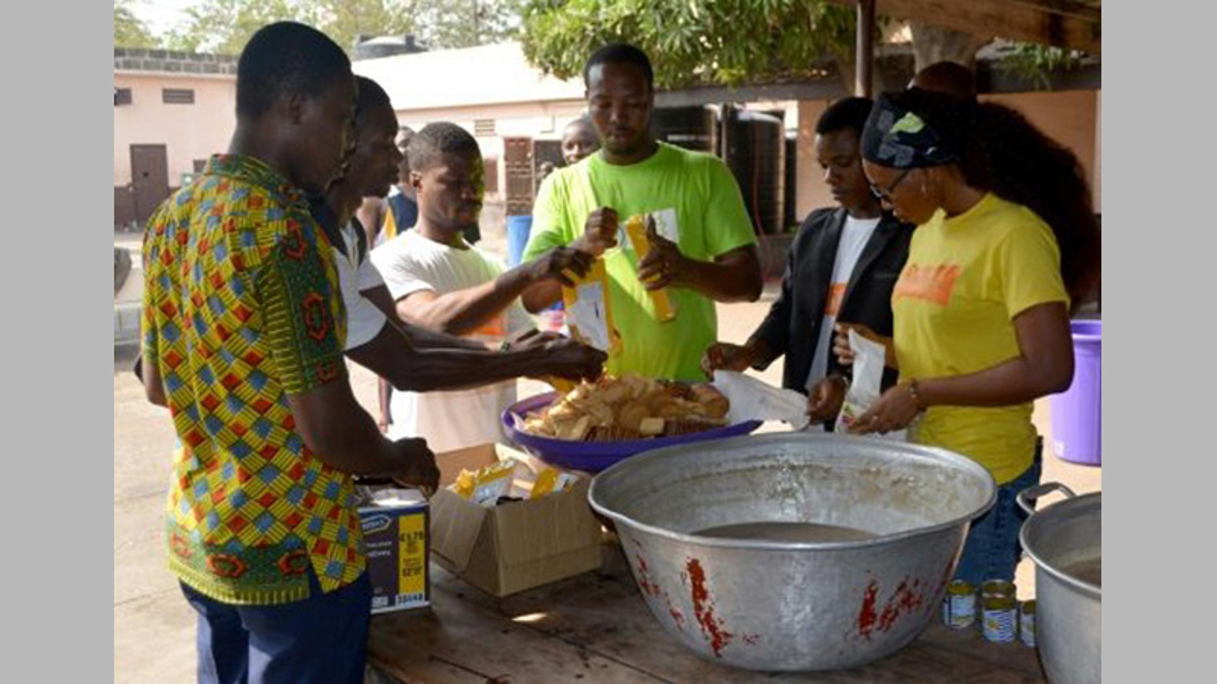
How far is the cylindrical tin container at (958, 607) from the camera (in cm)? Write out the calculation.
Opposite edges: (960, 580), (960, 629)
Real size ≈ 8.3 cm
Apparent size = 629 − 580 = 49 px
Focal length ≈ 1110 px
Distance from the camera = focal length × real size ÷ apparent size = 1110 × 8.3 ÷ 49 = 188.0 cm
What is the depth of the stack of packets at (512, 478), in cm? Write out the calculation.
Opposite edges: (457, 494), (573, 474)
Real size ≈ 23.8 cm
Apparent size = √((573 − 457)² + (494 − 474)²) = 118 px
Distance from the camera = focal length × real size ÷ apparent size = 1110 × 23.8 ÷ 118 = 223.9 cm
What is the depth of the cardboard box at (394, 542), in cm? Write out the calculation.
Opposite edges: (392, 487), (393, 612)
Real size ≈ 22.9 cm
Apparent size = √((393 − 392)² + (612 − 487)²) = 125 px
Distance from the camera = focal length × real size ÷ apparent size = 1110 × 22.9 ÷ 125 = 203.4 cm
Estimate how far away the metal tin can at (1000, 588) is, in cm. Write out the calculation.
Opposite edges: (979, 588), (1016, 592)
Real size ≈ 6.3 cm
Apparent size = √((1016 − 979)² + (592 − 588)²) = 37 px
Distance from the camera = focal length × real size ÷ apparent size = 1110 × 6.3 ÷ 37 = 189.0 cm
